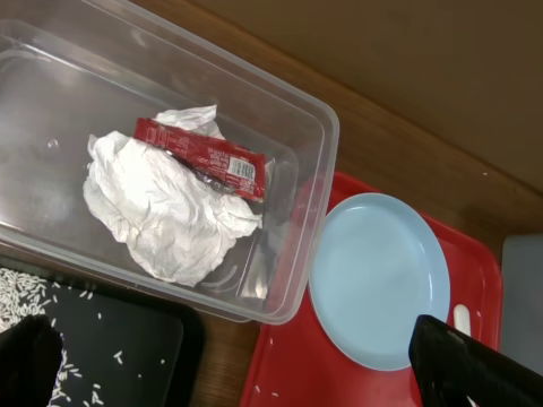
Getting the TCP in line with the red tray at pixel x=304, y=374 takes 6.7 cm to the right and 23.2 cm down.
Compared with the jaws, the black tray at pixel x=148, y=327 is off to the left.
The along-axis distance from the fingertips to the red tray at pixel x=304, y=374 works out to 17.5 cm.
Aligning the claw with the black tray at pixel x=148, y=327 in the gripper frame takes 7.5 cm to the left and 16.2 cm down.
